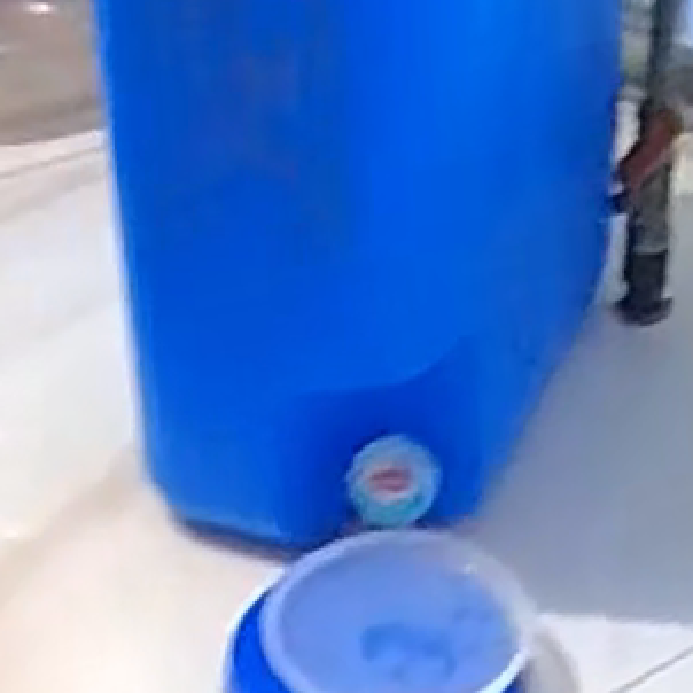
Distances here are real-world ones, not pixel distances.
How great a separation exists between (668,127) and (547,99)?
3.68 inches

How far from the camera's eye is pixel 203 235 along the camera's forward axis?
2.248ft

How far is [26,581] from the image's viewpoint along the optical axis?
0.86 meters

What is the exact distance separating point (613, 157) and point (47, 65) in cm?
49.8

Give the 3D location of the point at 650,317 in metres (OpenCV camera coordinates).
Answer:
(0.179, -0.017, 0.942)

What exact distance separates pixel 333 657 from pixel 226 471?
10.9 centimetres

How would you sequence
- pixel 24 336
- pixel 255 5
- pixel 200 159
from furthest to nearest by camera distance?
pixel 24 336
pixel 200 159
pixel 255 5

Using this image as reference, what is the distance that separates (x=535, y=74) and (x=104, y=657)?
379mm

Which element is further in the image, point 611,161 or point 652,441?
point 652,441

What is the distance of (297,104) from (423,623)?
0.730ft

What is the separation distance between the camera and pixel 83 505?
0.83 meters

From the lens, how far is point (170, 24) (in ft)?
1.97

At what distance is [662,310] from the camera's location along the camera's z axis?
92.4 cm

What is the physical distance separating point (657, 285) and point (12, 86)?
0.52m

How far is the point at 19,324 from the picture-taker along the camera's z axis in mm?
932

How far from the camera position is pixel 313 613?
68.0 cm

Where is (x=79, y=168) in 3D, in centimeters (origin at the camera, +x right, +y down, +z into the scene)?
(-18.7, -12.4, 111.3)

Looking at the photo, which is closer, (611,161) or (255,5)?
(255,5)

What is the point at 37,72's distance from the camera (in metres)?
1.17

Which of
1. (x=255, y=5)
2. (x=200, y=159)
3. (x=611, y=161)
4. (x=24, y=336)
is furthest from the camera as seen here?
(x=24, y=336)

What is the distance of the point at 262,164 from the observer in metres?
0.66

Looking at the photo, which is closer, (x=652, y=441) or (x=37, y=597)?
(x=37, y=597)

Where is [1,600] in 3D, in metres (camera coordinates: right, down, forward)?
(-0.184, 0.134, 0.864)
